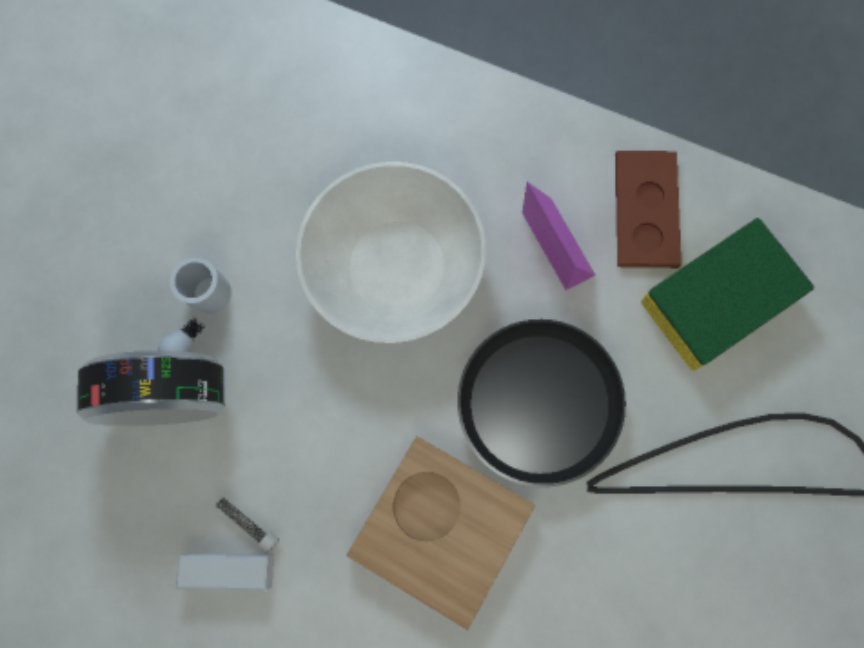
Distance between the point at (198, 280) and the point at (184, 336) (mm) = 44 millimetres
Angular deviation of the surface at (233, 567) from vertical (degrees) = 88 deg
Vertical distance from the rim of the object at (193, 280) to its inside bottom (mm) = 32 millimetres
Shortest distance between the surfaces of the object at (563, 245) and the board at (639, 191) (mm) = 17 millimetres
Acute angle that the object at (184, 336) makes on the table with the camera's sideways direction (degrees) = 49 deg
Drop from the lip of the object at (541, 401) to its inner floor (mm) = 14 millimetres
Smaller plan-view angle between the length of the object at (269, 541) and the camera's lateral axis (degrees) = 38 deg
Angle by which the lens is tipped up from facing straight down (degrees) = 13 deg
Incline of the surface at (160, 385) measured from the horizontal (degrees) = 28 deg
